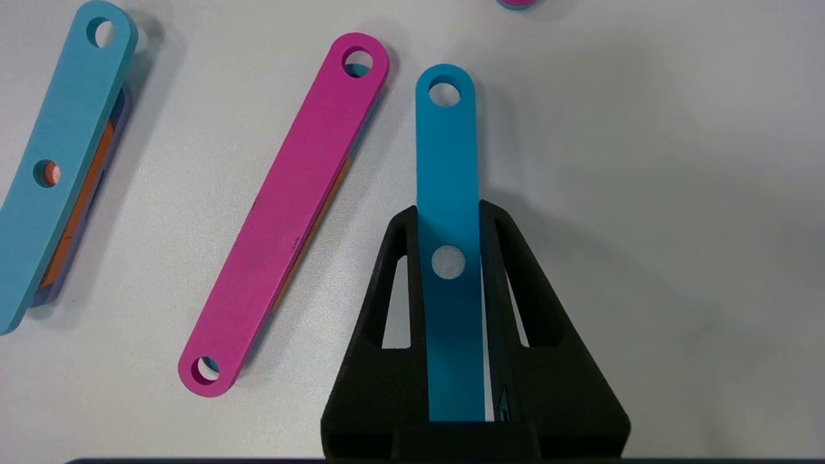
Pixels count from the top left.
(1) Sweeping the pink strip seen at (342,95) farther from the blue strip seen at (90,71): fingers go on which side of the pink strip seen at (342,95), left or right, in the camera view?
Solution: left
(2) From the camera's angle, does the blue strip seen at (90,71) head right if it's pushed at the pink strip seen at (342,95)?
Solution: yes
